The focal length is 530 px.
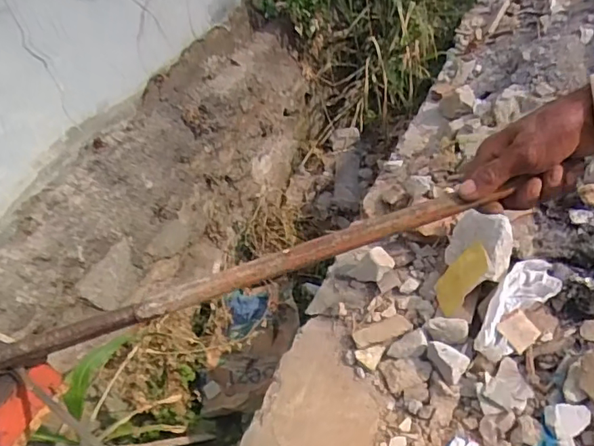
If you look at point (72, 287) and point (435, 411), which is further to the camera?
point (72, 287)

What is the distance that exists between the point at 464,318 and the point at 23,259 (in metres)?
1.29

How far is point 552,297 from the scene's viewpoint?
145.2 centimetres

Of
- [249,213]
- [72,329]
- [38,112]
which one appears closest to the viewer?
[72,329]

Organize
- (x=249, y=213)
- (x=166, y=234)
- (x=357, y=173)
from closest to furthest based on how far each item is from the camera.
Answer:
(x=166, y=234) → (x=249, y=213) → (x=357, y=173)

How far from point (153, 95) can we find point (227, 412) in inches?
45.95

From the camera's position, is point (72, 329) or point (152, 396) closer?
point (72, 329)

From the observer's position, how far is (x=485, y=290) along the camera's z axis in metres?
1.52

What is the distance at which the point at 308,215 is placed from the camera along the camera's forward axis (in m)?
2.51

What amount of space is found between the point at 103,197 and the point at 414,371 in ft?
3.68

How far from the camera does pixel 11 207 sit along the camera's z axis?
1.58 meters

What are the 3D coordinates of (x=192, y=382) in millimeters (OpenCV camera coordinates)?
(-396, 613, 2053)

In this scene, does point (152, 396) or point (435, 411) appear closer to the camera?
point (435, 411)

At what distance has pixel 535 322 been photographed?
1435 millimetres

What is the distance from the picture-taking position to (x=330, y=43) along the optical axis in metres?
2.69

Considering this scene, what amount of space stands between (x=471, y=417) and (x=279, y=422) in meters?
0.53

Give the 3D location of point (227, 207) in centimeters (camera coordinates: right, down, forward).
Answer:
(-29.0, -6.3, 227.1)

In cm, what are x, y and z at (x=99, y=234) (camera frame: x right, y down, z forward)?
(-62.7, 3.9, 175.3)

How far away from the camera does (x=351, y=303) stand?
5.468 ft

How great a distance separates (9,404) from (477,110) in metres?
1.98

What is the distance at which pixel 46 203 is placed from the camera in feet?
5.42

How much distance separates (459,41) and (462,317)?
1.72m

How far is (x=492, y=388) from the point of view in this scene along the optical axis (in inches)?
54.24
